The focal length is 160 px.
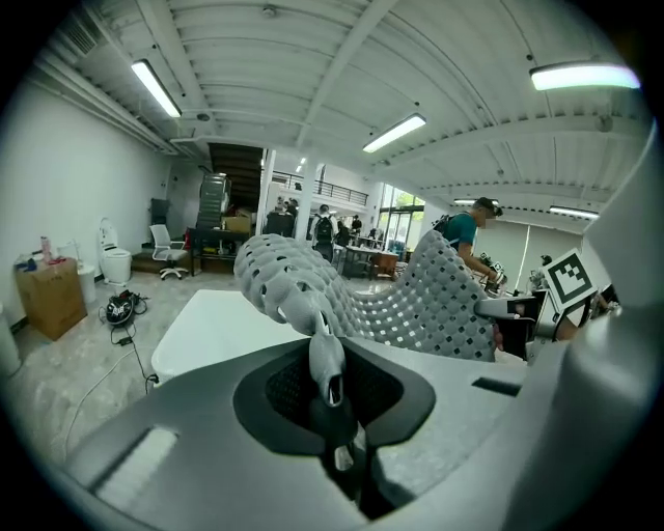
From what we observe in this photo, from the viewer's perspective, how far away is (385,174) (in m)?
3.624

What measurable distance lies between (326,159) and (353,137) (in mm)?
835

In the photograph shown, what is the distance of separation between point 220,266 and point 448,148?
14.891ft

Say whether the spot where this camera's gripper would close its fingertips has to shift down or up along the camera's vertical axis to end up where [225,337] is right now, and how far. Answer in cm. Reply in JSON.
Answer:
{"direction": "down", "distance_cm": 30.0}

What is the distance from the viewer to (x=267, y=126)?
2.170m

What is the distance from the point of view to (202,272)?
8.287ft

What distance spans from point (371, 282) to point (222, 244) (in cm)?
346.6

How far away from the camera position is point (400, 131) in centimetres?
154.7

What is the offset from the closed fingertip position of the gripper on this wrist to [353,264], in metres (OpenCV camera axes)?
(0.537, -0.031, 3.876)

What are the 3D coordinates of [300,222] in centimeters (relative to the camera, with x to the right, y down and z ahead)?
(-67.3, -88.7, 322.5)

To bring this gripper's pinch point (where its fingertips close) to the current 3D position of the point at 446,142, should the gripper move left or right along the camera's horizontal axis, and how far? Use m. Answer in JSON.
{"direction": "right", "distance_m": 1.732}

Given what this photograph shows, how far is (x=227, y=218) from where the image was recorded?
2.609m

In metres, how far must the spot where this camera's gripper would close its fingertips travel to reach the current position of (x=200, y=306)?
1.075

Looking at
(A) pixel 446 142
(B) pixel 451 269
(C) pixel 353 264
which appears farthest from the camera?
(C) pixel 353 264

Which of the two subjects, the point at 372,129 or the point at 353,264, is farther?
the point at 353,264

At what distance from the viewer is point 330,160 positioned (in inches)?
121.04

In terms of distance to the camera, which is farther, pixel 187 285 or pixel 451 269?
pixel 187 285

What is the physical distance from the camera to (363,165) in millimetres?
3387

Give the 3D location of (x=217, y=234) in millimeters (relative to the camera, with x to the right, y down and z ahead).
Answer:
(-1941, -496, 2284)

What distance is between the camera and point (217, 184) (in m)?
2.575

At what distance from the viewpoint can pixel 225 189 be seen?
274.9 cm

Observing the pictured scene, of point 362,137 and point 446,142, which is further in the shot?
point 362,137

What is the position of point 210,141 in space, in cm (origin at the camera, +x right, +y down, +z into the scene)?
(-244.8, -246.8, 217.0)

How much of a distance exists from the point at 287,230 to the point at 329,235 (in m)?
1.140

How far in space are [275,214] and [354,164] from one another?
2162 mm

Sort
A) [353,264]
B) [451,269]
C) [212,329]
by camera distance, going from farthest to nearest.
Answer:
[353,264], [212,329], [451,269]

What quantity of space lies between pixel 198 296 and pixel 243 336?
21.05 inches
